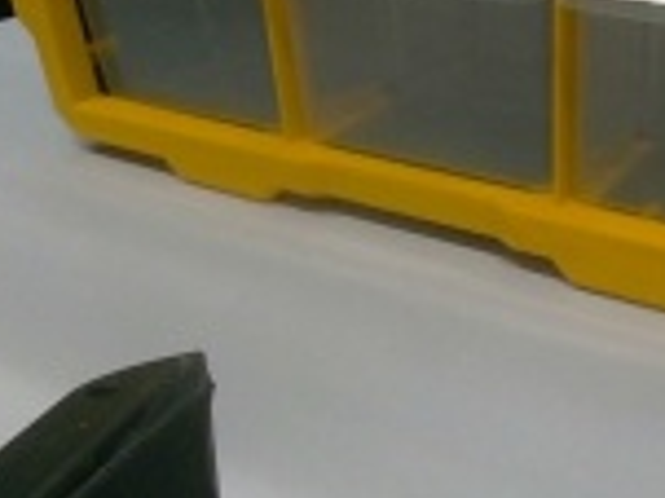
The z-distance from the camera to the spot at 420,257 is 35.1cm.
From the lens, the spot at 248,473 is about 25.8cm away.
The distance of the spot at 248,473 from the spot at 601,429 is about 9.6cm.
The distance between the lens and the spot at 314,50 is 37.0cm.
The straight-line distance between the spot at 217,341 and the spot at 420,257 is 8.0cm.
